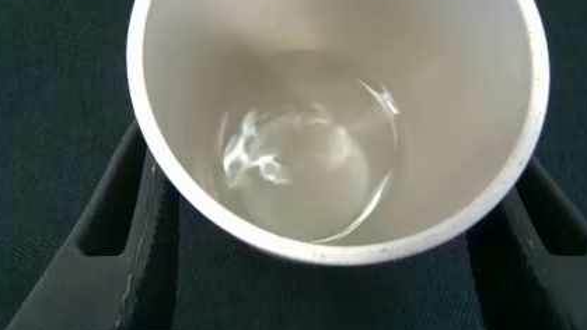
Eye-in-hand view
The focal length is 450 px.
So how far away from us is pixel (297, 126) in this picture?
14 centimeters.
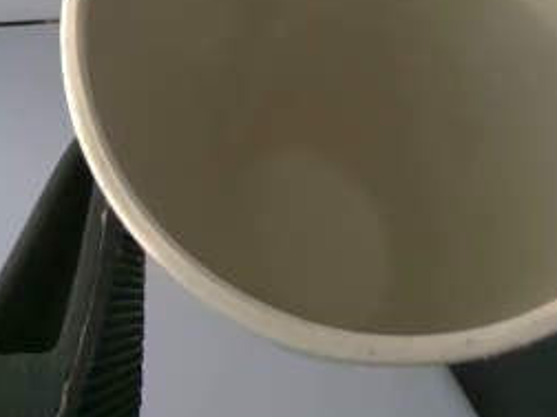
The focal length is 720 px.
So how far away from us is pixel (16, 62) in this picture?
42 centimeters.
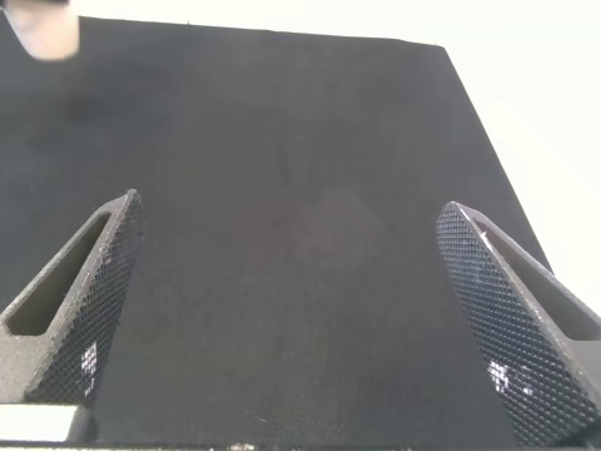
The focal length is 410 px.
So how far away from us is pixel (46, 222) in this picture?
35 centimeters.
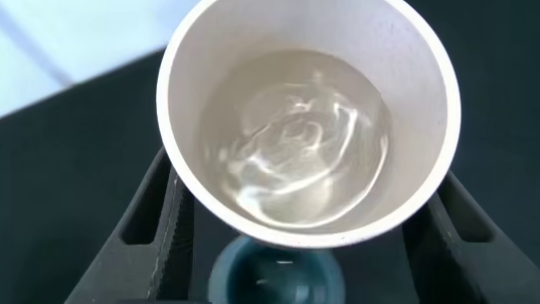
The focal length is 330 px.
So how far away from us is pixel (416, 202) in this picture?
7 centimeters.
